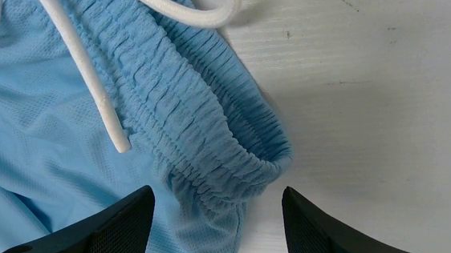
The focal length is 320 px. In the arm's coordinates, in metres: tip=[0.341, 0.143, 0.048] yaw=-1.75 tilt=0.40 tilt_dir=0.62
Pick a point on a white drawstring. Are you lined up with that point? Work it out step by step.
White drawstring: pixel (217, 17)
Going straight down, the gripper lands at: (218, 191)
Gap right in the image ≈ -0.005 m
Gap up in the image ≈ 0.074 m
Image right, in the arm's axes = (cos(yaw), sin(yaw)) = (cos(-1.75), sin(-1.75)) = (-0.178, -0.984)
Image up, in the arm's axes = (-sin(yaw), cos(yaw)) = (0.984, -0.178)
Move = gap right * image right + gap up * image up = -0.005 * (-0.178, -0.984) + 0.074 * (0.984, -0.178) = (0.074, -0.008) m
Goal = tip + move = (0.341, 0.143) + (0.074, -0.008) = (0.415, 0.135) m
Distance to move = sqrt(0.074^2 + (-0.008)^2) = 0.074 m
Lined up (within 0.02 m)? 0.074 >= 0.02, so no
